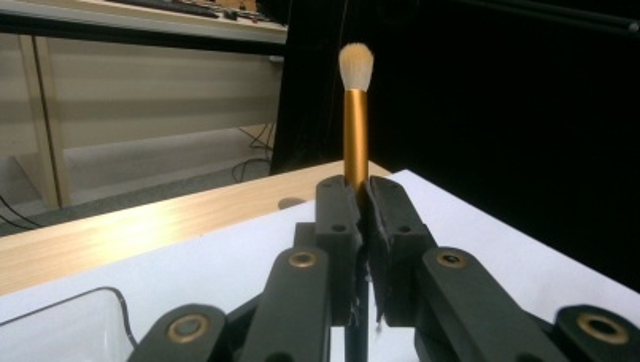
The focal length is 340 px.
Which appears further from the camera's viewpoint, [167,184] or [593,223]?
[167,184]

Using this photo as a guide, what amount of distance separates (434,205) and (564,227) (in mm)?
721

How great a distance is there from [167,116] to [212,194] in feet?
3.874

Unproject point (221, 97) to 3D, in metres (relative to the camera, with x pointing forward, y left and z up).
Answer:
(1.649, 0.470, 0.400)

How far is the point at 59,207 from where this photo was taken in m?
1.316

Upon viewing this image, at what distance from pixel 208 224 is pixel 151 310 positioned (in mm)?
149

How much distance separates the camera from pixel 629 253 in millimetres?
896

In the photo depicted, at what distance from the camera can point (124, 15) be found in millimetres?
1144

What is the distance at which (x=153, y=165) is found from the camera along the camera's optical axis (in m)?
1.696

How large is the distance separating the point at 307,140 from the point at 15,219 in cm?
112.2

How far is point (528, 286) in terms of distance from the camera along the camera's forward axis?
1.329 ft

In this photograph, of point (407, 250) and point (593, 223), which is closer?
point (407, 250)

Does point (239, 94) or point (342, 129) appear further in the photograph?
point (239, 94)

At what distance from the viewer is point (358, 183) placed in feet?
0.292

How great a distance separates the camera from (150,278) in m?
0.288

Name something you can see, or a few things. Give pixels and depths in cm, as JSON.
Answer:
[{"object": "makeup brush", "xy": [354, 113], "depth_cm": 9.1}]

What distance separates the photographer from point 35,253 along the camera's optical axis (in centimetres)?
31.4

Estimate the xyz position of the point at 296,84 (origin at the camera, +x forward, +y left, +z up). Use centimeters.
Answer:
(136.6, 9.4, 38.1)
